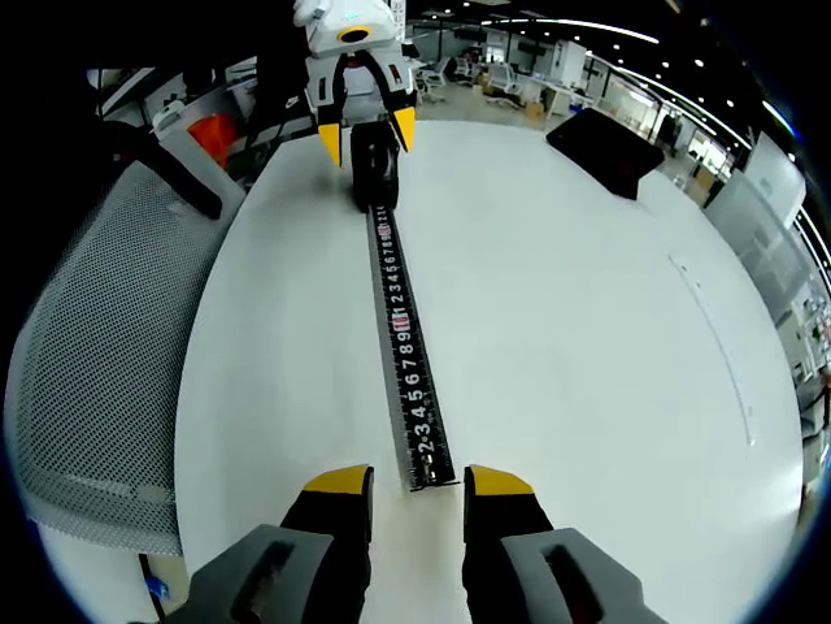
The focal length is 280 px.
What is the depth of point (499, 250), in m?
0.237
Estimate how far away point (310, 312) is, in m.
0.199
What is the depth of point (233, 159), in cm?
96.1
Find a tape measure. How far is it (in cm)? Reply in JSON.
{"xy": [410, 393], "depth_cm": 15.9}
